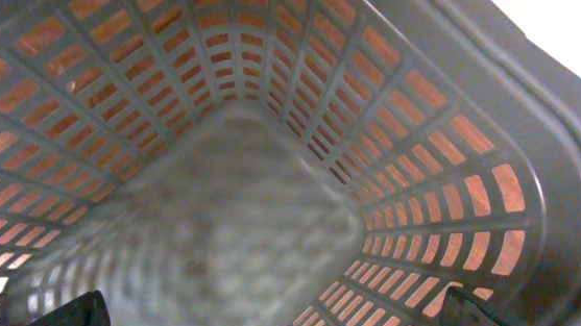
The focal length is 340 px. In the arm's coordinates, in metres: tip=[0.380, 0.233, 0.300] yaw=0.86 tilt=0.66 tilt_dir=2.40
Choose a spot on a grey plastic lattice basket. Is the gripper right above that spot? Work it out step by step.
Grey plastic lattice basket: pixel (331, 116)
Going straight down, the gripper lands at: (268, 271)
Offset right in the picture ≈ 0.051 m
Offset up in the picture ≈ 0.137 m
Picture right, in the arm's axes = (cos(yaw), sin(yaw)) = (cos(0.86), sin(0.86)) = (0.652, 0.758)
Picture up, in the arm's axes = (-sin(yaw), cos(yaw)) = (-0.758, 0.652)
Move = offset right * picture right + offset up * picture up = 0.051 * (0.652, 0.758) + 0.137 * (-0.758, 0.652) = (-0.071, 0.128) m
New position = tip + move = (0.380, 0.233) + (-0.071, 0.128) = (0.309, 0.361) m
Distance to move = sqrt((-0.071)^2 + 0.128^2) = 0.146 m
Lined up (within 0.02 m)? 0.146 >= 0.02, so no
